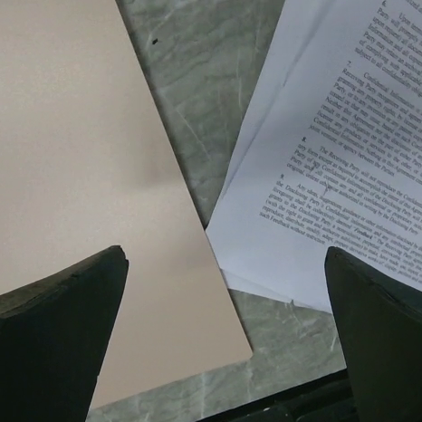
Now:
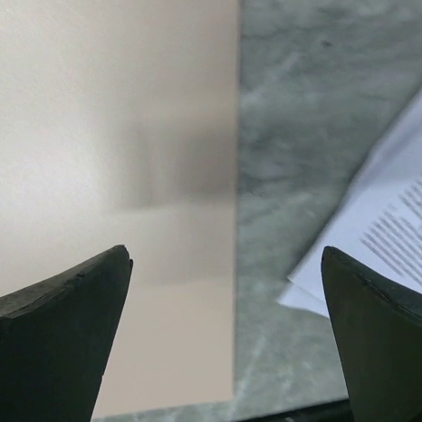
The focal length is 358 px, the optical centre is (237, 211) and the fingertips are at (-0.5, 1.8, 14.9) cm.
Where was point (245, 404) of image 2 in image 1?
[213, 397]
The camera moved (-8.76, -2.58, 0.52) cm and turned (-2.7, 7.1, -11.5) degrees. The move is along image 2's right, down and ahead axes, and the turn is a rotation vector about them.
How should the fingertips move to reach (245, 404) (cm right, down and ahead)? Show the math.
Match in image 1: (213, 397)
Lens distortion: small
Corrected for the turn = (213, 397) rotated by (2.7, -7.1, 11.5) degrees = (134, 367)
Parallax in x = 134 - 245 = -111 px
Pixels from centre = 134 - 237 = -103 px
Depth = (focal length * move right - pixels from centre * move ahead) / parallax = (358 * (-8.76) - (-103) * 0.52) / (-111) = (-3136.08 - (-53.56)) / (-111) = -3082.52 / (-111) = 27.8 cm
Right of the camera = (x - centre x) * depth / focal length = (245 - 237) * 27.8 / 358 = 0.6 cm
Down from the camera = (y - centre y) * depth / focal length = (404 - 211) * 27.8 / 358 = 15.0 cm
From the fingertips = (right, down, depth) - fingertips = (0.6, 15.0, 27.8) - (-0.5, 1.8, 14.9) = (1.1, 13.2, 12.9) cm
Between the fingers? no
